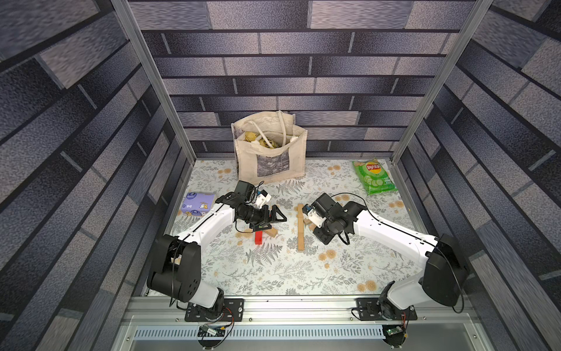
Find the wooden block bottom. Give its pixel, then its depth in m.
(300, 225), 0.965 m
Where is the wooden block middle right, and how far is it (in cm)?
(301, 236), 93.6 cm
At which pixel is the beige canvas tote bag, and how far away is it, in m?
(268, 144), 0.958 m
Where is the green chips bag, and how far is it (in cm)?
(372, 174), 107.8 cm
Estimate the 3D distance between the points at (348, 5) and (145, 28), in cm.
72.7
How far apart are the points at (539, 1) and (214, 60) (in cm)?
99.8
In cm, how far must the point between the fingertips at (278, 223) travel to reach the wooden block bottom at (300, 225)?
16.7
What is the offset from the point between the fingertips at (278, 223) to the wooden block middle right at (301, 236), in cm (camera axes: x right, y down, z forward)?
9.8, 7.7, 10.3
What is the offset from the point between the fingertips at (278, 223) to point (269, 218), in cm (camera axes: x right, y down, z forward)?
-2.9, -3.5, -8.8
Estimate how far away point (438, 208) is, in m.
0.92
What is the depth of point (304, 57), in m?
0.86
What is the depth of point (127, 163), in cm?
75.1
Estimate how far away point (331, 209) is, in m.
0.65
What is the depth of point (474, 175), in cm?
74.6
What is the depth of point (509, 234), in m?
0.63
